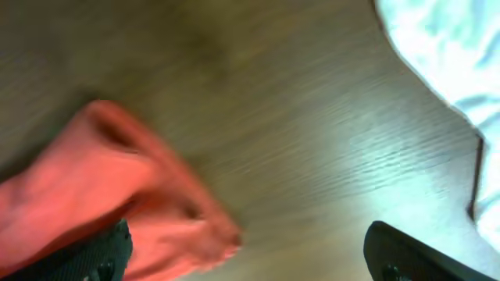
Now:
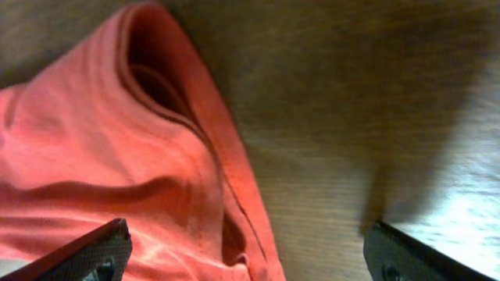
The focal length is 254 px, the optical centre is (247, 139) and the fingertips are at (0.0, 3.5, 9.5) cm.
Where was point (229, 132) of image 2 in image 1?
[167, 150]
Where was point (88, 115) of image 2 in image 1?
[79, 172]
